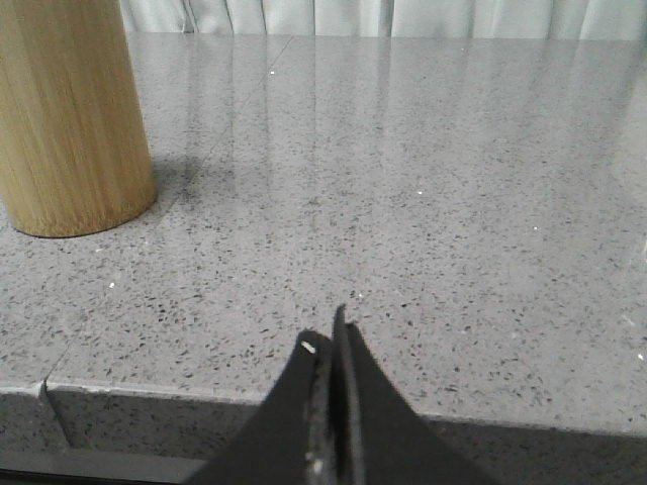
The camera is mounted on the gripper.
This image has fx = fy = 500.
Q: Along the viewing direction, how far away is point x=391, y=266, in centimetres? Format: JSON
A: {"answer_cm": 24.6}
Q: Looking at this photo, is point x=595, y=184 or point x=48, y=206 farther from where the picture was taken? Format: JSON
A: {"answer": "point x=595, y=184"}
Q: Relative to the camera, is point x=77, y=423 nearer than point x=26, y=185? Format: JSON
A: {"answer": true}
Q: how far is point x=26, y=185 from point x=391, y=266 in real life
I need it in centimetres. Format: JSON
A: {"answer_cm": 18.6}
